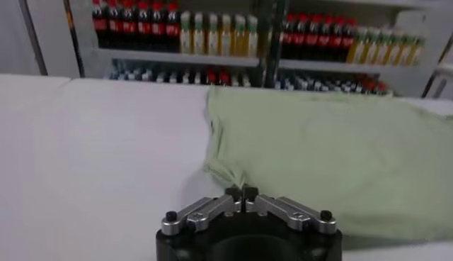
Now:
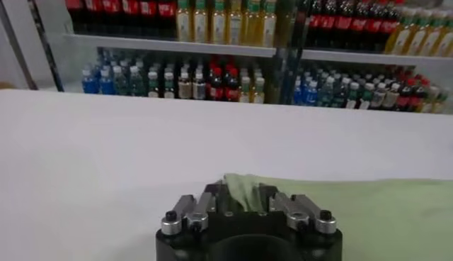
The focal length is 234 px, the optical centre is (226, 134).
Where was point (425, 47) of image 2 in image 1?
[378, 58]
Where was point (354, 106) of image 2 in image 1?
hidden
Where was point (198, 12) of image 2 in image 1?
[197, 31]
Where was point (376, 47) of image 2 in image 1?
[339, 58]
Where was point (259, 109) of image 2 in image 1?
[235, 89]
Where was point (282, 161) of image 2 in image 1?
[243, 109]
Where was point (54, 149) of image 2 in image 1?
[121, 102]
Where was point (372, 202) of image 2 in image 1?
[287, 124]
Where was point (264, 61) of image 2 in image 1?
[251, 72]
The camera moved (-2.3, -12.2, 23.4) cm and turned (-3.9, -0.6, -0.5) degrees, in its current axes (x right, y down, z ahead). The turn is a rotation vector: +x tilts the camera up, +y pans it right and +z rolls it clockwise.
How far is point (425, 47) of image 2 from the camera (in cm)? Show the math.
Match in image 1: (378, 58)
Lens distortion: small
With the camera's turn undone = (378, 58) rotated by (3.9, 0.6, 0.5) degrees = (386, 41)
Parallax in x = 386 - 425 = -39 px
Pixels from centre = 386 - 226 = 160 px
Depth = (focal length * move right - pixels from centre * move ahead) / parallax = (234 * (-2.3) - 160 * 23.4) / (-39) = (-538.2 - 3744) / (-39) = -4282.2 / (-39) = 109.8 cm
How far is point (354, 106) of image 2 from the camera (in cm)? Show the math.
Match in image 1: hidden, so can't triangulate
Depth by eye: about 122.8 cm
